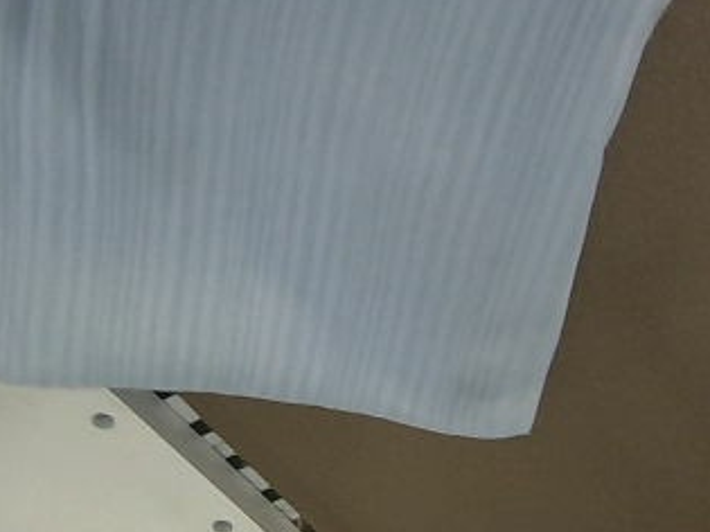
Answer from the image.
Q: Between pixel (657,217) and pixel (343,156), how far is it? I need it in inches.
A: That's roughly 3.3in.
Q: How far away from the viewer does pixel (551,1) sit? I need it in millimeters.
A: 217mm or so.
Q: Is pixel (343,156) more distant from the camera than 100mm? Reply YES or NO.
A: YES
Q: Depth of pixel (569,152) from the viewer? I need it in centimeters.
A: It's 24.1cm away.
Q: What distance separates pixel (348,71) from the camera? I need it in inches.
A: Maybe 8.9in.
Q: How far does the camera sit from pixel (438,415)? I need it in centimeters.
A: Its depth is about 28.0cm.
